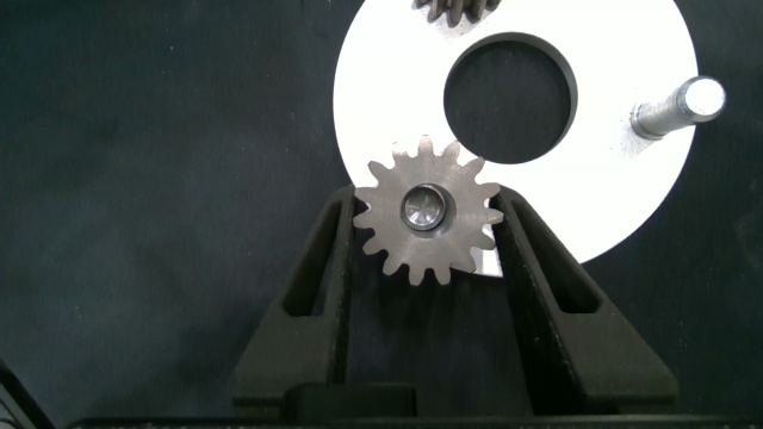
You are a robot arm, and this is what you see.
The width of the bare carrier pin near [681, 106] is 12 mm.
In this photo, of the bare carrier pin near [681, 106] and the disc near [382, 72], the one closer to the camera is the bare carrier pin.
